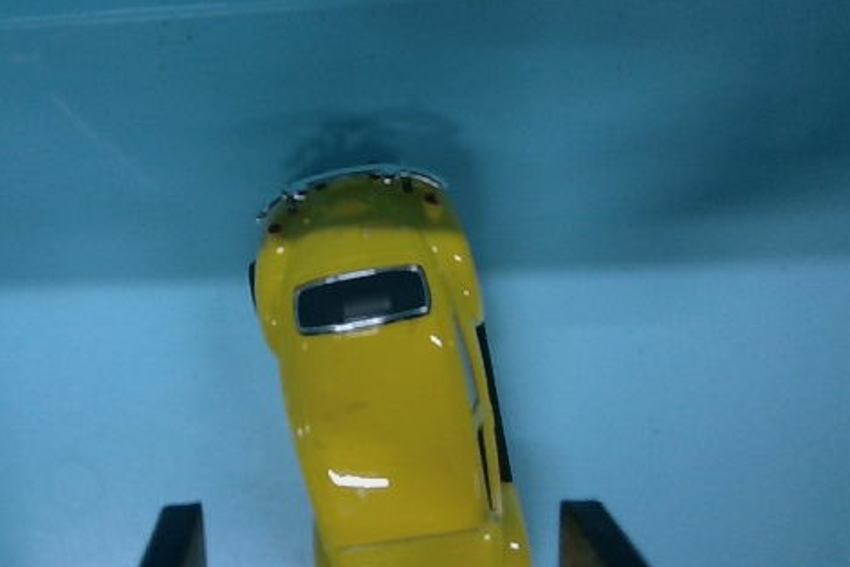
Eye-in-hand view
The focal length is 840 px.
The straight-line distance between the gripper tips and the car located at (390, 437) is 0.8 inches.
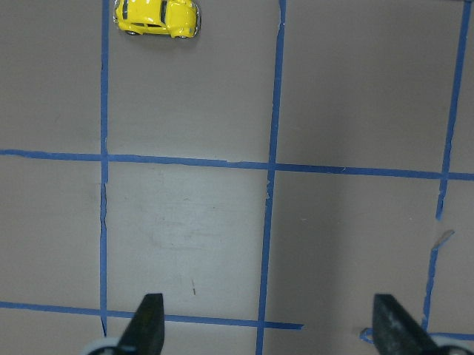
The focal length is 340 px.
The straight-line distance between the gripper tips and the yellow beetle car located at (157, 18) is 15.7 inches.
